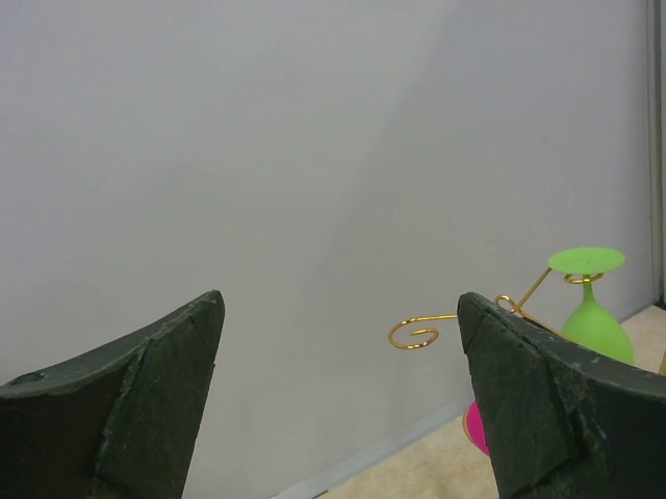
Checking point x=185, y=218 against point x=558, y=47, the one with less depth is point x=185, y=218.
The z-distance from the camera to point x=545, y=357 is 87 mm.
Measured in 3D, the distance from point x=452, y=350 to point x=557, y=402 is 612 mm.
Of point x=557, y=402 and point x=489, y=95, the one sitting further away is point x=489, y=95.
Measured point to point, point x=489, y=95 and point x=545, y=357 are 571 mm apart.
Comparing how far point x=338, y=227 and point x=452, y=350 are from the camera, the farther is point x=452, y=350.
